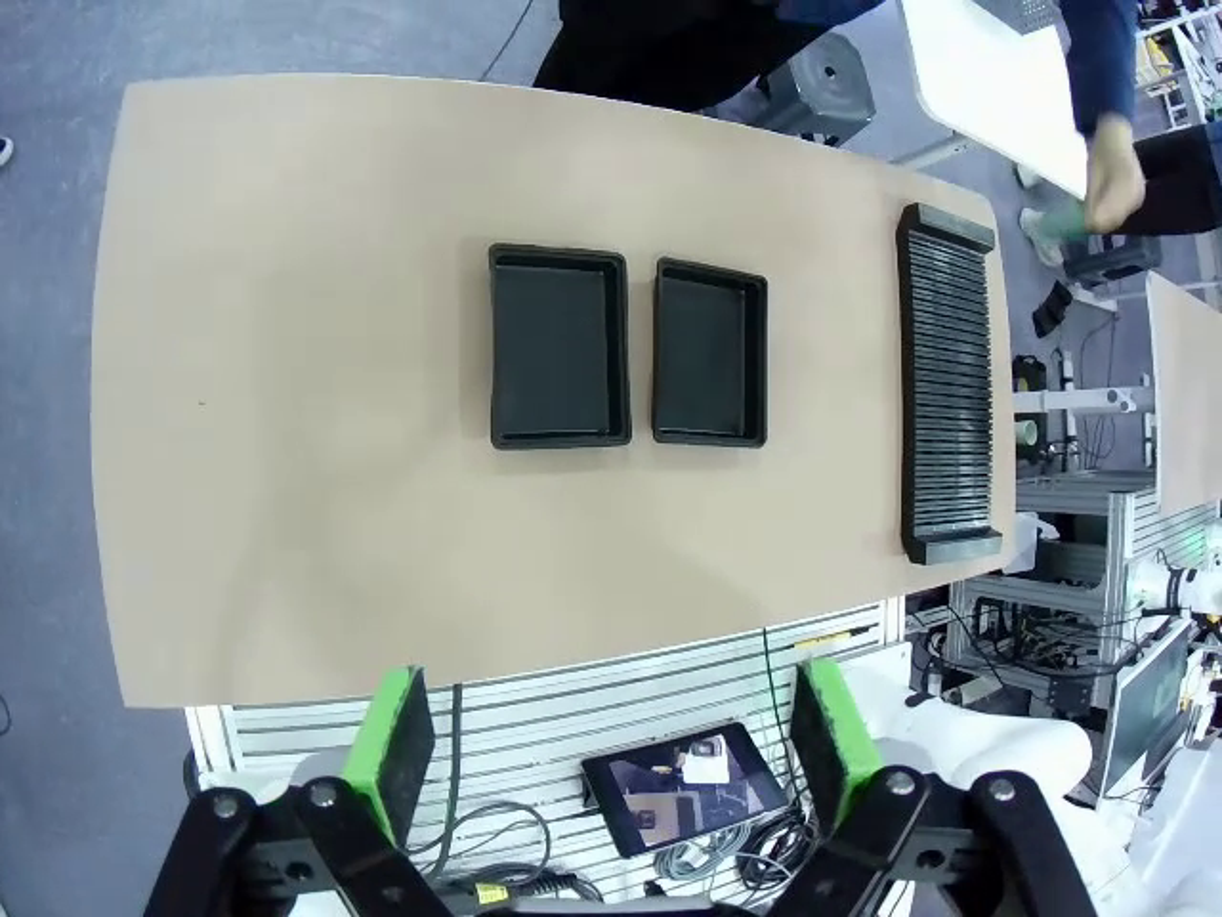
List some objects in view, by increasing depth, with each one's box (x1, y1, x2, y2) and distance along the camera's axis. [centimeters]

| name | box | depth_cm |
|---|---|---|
| black plastic tray | [489, 245, 632, 449] | 66.4 |
| black plastic tray | [651, 258, 768, 447] | 73.0 |
| black tablet | [582, 722, 787, 858] | 81.4 |
| black slotted rack | [897, 204, 1002, 565] | 86.1 |
| white desk | [895, 0, 1086, 199] | 98.7 |
| white desk | [1014, 271, 1222, 516] | 135.0 |
| gray plastic stool | [750, 32, 876, 145] | 139.9 |
| gray computer monitor | [1100, 621, 1191, 795] | 146.5 |
| gray plastic stool | [1064, 235, 1163, 287] | 241.8 |

